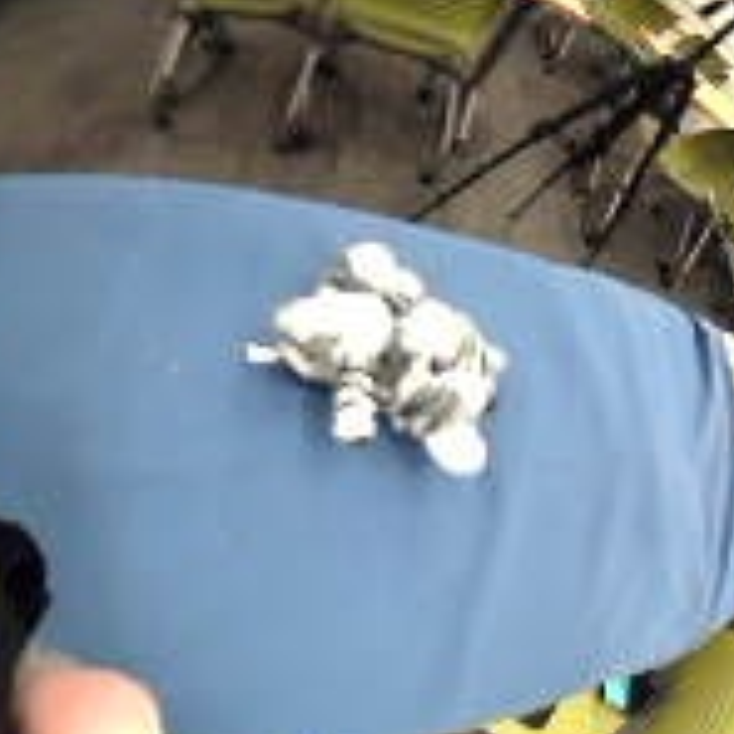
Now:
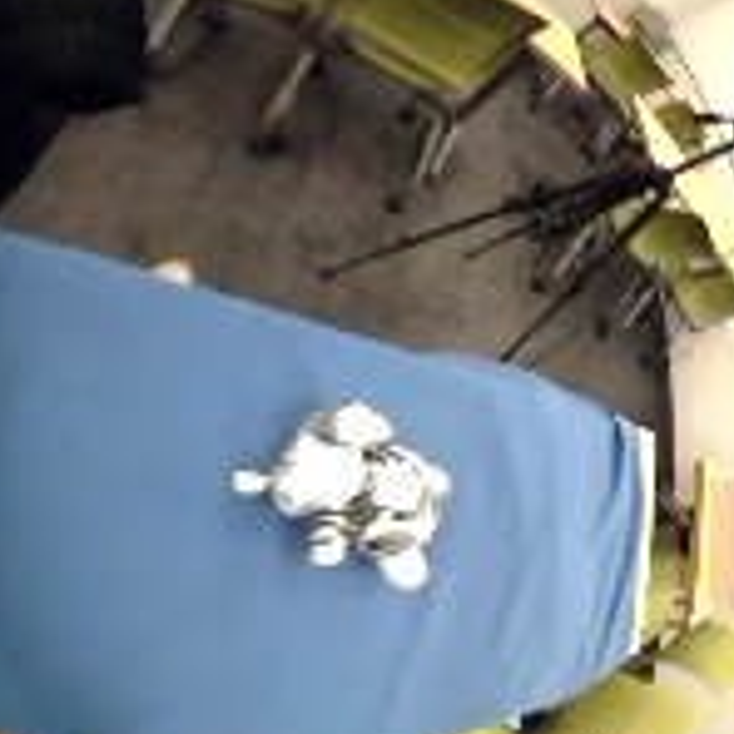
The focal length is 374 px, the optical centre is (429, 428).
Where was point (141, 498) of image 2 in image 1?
[152, 380]
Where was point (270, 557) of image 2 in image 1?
[292, 441]
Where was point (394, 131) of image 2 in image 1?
[416, 113]
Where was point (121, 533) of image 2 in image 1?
[130, 418]
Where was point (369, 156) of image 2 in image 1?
[396, 139]
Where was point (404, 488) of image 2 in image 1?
[438, 330]
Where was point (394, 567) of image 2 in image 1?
[444, 447]
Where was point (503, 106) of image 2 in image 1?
[518, 77]
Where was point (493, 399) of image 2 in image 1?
[548, 278]
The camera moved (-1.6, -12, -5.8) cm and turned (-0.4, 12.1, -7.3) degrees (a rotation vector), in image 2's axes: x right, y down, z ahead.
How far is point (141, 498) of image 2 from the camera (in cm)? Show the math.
In image 1: (152, 380)
Lens distortion: too large to triangulate
Estimated depth ≈ 24.5 cm
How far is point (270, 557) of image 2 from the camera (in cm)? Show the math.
In image 1: (292, 441)
Lens distortion: too large to triangulate
Estimated depth ≈ 30.1 cm
